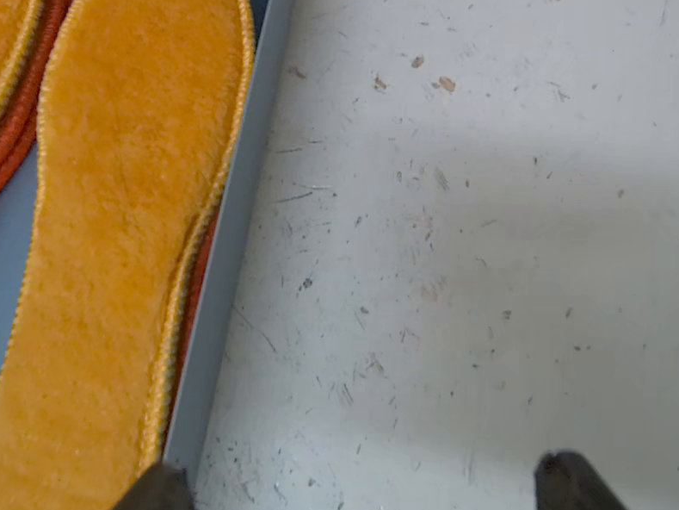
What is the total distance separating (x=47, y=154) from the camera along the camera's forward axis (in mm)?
203

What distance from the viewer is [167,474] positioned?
0.10 meters

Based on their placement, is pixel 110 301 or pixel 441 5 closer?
pixel 110 301

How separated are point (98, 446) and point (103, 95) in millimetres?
109

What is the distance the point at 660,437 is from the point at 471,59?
13.7 centimetres

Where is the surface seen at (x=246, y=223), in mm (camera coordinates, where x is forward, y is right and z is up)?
(218, -34, 12)

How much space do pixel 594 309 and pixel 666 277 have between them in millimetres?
26

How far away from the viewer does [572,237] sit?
0.663ft

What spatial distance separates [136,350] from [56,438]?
0.110ft

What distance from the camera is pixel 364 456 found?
200 mm

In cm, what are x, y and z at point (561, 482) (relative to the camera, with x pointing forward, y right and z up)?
(10.1, 3.7, -3.4)

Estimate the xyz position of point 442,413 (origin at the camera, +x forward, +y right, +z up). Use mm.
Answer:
(199, 35, -47)

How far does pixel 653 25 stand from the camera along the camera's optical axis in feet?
0.69

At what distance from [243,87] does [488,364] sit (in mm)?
122

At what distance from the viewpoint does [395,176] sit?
216 mm

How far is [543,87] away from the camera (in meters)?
0.21

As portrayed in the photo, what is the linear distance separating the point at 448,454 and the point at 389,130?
108 mm

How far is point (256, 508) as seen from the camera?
0.20 m

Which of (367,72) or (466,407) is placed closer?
(466,407)

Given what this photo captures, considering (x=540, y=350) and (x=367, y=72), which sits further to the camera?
(x=367, y=72)

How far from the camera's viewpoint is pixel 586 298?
0.648 ft
